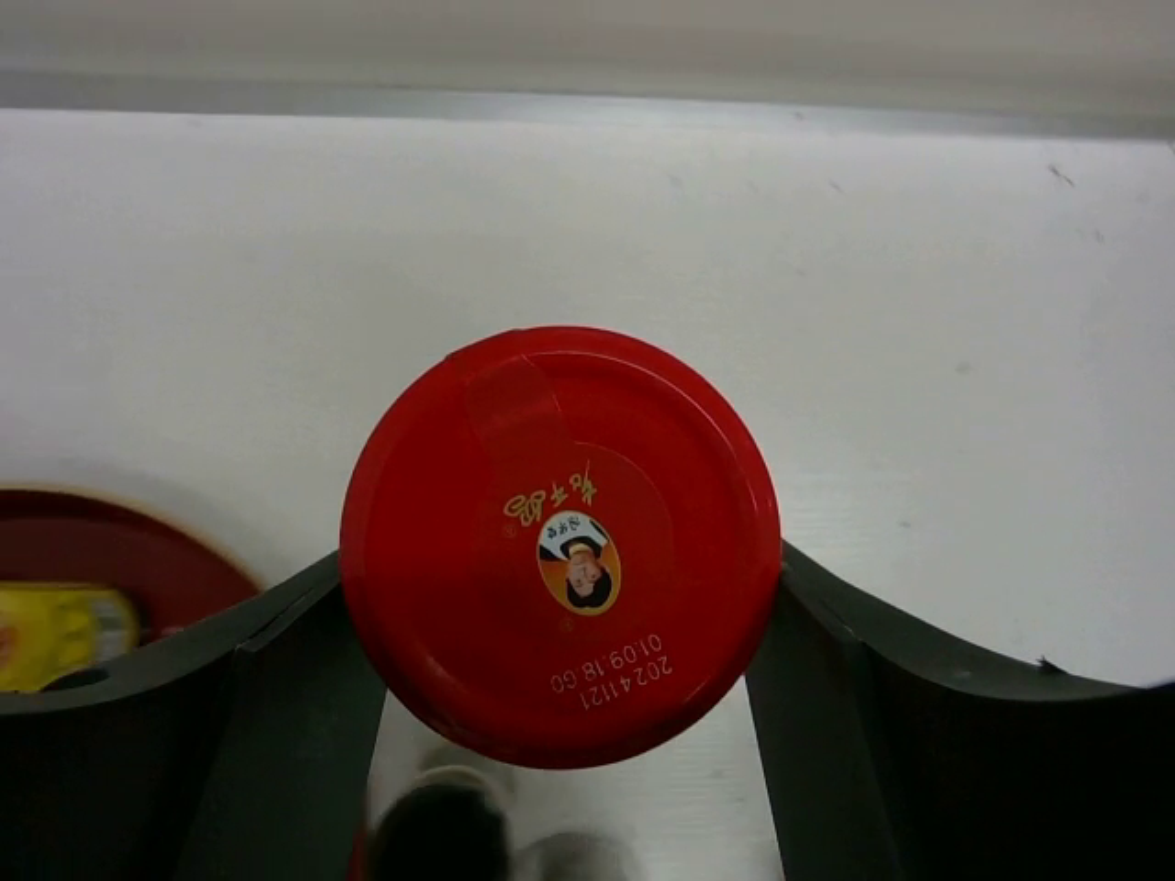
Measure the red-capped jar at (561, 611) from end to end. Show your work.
Real size ≈ 6.6 cm
Edges: (561, 327), (561, 766)
Size in pixels = 766 - 327 = 439 px
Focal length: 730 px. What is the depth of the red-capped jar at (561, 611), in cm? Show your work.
Depth = focal length · real size / size in pixels = 730 · 6.6 / 439 = 11.0 cm
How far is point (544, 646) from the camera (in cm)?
10.5
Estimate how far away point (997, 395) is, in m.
0.372
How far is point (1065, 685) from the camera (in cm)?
6.5
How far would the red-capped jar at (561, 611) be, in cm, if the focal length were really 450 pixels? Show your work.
Depth = focal length · real size / size in pixels = 450 · 6.6 / 439 = 6.8 cm
